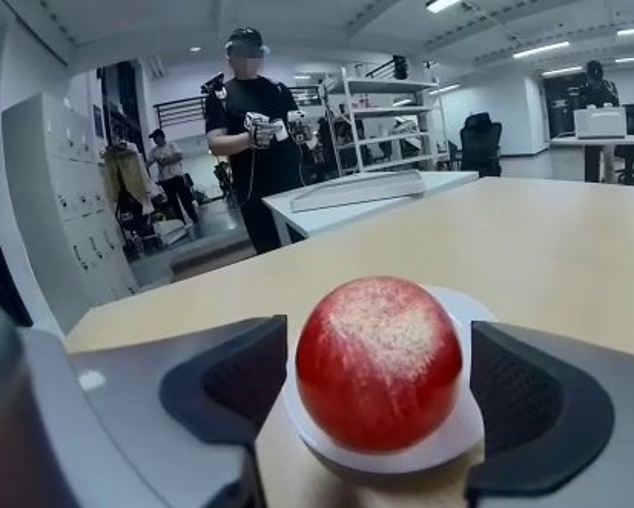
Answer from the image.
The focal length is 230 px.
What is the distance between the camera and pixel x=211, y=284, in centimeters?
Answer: 36.3
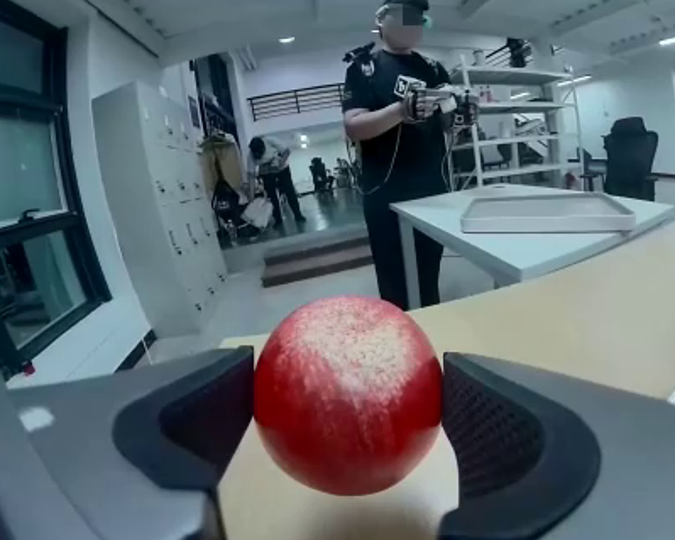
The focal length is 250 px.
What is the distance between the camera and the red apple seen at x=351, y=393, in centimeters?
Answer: 7.6
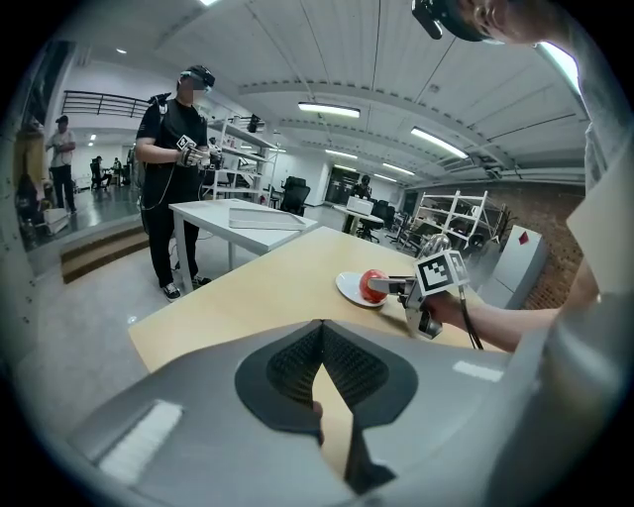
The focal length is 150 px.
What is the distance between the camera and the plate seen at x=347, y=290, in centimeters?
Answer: 38.2
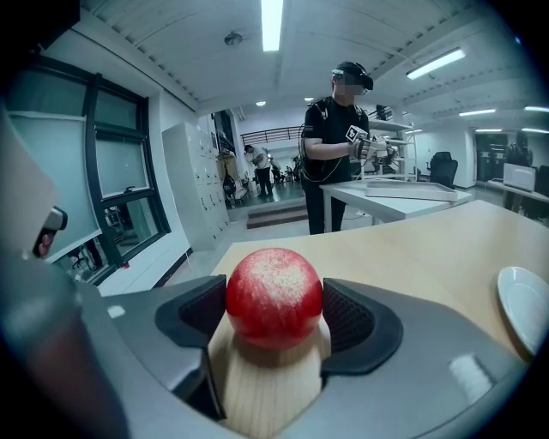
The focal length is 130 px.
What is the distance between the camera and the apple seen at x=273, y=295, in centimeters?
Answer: 6.8
